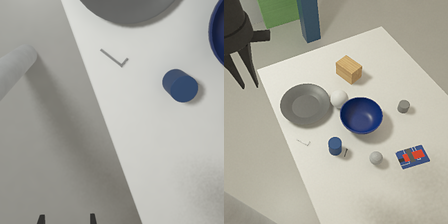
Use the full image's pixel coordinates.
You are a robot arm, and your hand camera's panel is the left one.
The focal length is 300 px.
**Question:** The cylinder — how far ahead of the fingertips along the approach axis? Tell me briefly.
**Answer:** Looks like 26.4 centimetres.

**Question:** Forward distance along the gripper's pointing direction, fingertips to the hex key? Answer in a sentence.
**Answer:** That'd be 30.9 centimetres.

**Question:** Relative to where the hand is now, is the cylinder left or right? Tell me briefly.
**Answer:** Going by the photo, right.

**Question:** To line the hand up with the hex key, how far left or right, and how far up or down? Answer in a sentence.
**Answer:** Move 5.6 centimetres right and 2.6 centimetres up to align with the hex key.

